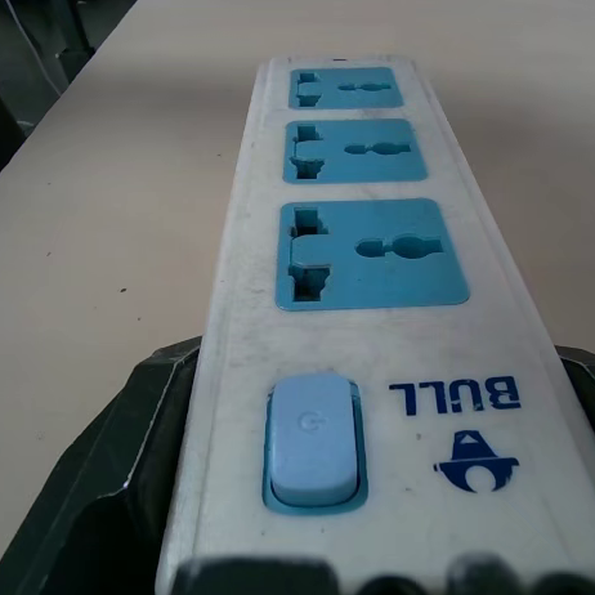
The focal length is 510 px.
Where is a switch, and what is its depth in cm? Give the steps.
Location: (312, 434)
Edges: (306, 375), (316, 506)
Span in pixels = √((316 - 306)² + (506 - 375)²) = 131 px
Real span ≈ 1.7 cm
Depth = focal length × real span / span in pixels = 510 × 1.7 / 131 = 6.6 cm
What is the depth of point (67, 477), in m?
0.061
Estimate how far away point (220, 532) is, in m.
0.058
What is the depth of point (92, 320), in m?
0.135
